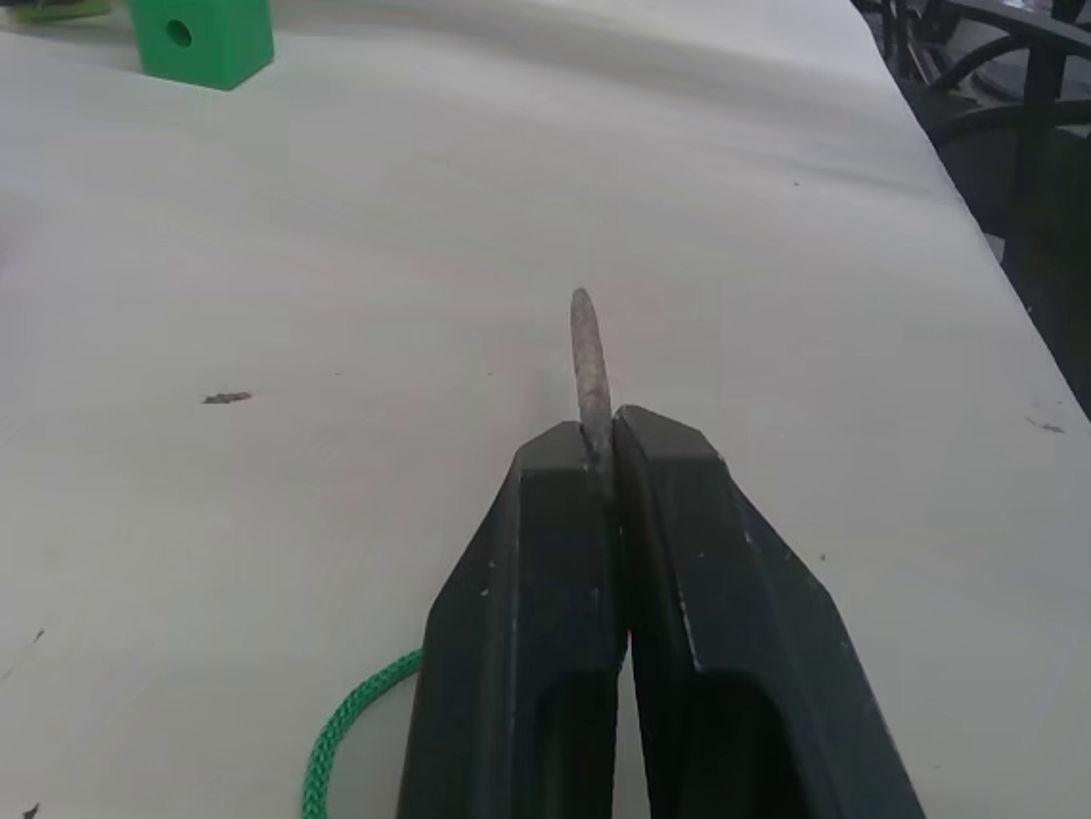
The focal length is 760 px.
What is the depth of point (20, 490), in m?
0.110
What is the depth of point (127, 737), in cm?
8.7
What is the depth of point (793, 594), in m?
0.066
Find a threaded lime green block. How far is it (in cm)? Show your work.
Position in the image: (200, 8)
Opposite edges: (134, 28), (269, 11)
Span in pixels = sqrt((269 - 134)^2 + (28 - 11)^2) = 136 px
True span: about 3.7 cm
Distance = focal length * true span / span in pixels = 760 * 3.7 / 136 = 20.7 cm
